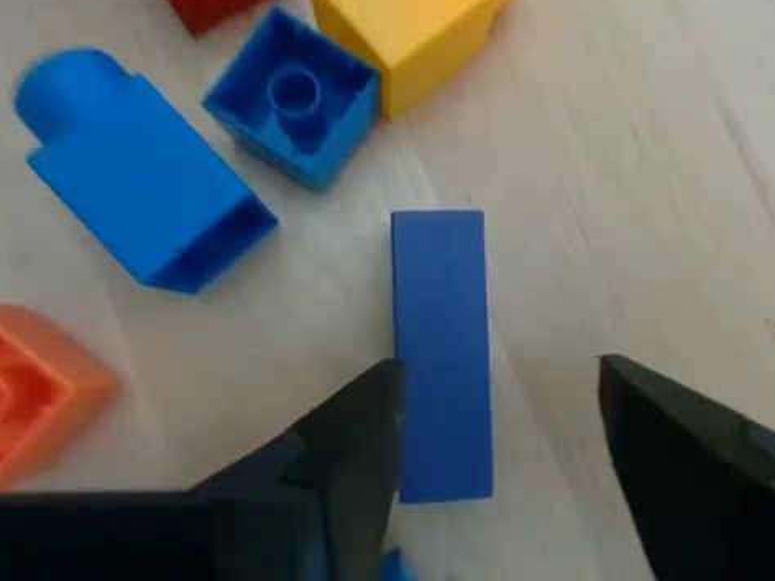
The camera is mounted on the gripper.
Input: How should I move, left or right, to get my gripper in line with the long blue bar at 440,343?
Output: Left.
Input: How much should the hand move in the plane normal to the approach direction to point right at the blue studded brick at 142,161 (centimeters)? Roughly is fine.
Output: Left 8 centimeters / up 4 centimeters.
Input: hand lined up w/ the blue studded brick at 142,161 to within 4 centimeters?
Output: Nope.
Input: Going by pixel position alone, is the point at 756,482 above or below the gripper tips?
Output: Below.
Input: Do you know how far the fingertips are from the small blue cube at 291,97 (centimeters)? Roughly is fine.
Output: Approximately 9 centimeters.
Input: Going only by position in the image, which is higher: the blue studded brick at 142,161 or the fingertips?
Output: The blue studded brick at 142,161.
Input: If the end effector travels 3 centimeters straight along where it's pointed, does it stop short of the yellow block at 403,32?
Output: Yep.
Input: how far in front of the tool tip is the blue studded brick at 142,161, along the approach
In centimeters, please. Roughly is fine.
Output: Approximately 2 centimeters.
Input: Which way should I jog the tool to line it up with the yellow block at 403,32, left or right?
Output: Left.
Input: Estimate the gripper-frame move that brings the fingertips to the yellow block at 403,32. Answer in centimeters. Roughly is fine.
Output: Left 2 centimeters / up 7 centimeters / forward 4 centimeters.
